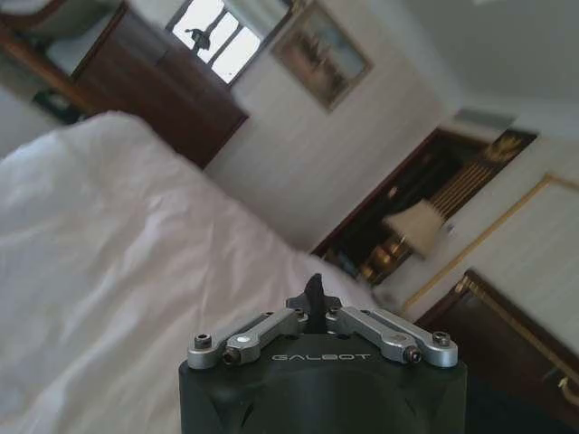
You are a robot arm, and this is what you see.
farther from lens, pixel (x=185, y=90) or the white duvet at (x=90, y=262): pixel (x=185, y=90)
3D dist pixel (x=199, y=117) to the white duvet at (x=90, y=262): 2.38 m
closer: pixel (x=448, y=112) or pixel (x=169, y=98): pixel (x=169, y=98)
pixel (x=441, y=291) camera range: 2.40 m
